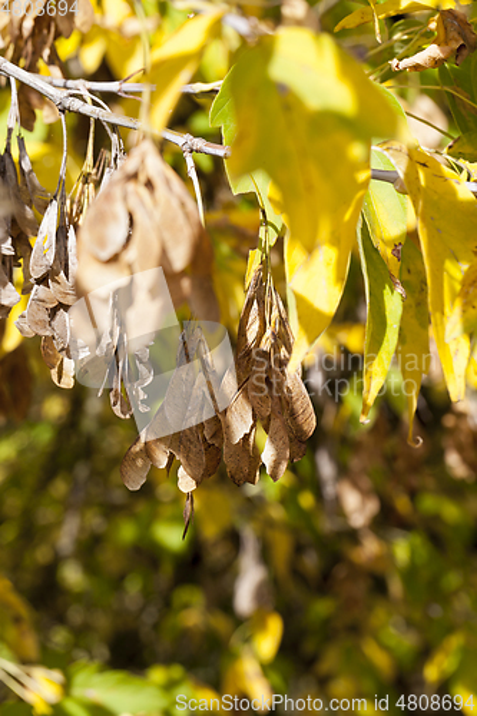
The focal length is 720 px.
The distance from the yellow leaf located at (308,159) to the dried seed pod located at (45,242) is 13.1 centimeters.
Given the yellow leaf located at (308,159) and the dried seed pod located at (45,242), the farther one from the lens is the dried seed pod.
The longest measurement of the dried seed pod located at (45,242) is around 3.2 centimeters.
The actual length of the yellow leaf located at (308,159) is close to 9.7 centimeters.
